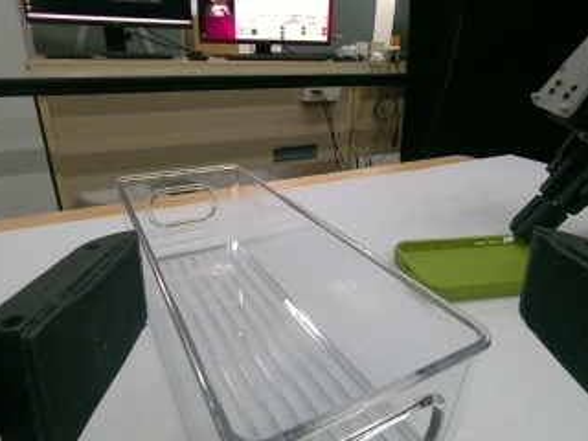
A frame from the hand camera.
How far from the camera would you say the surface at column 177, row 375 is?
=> 18.1 cm
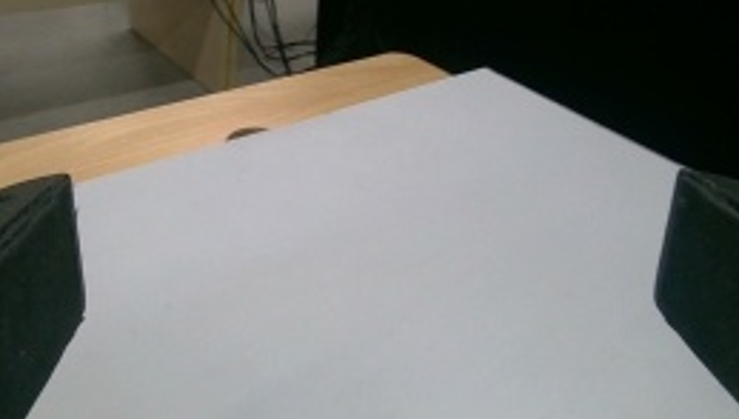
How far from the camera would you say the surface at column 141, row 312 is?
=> 28.7 cm
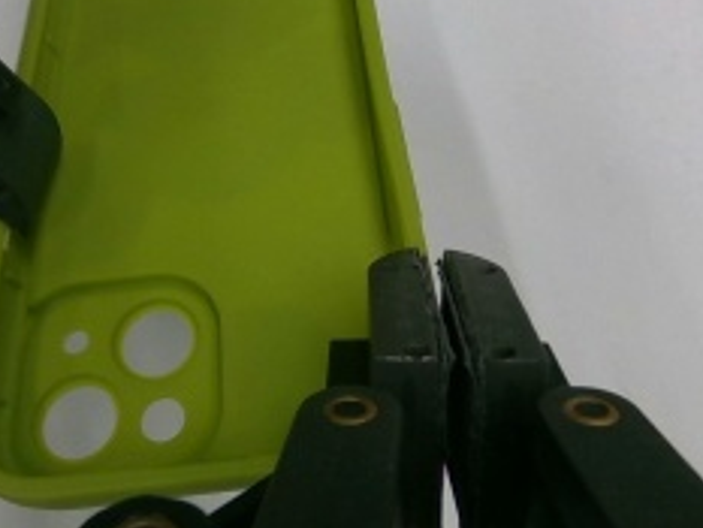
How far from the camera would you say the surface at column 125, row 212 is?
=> 11.0 cm
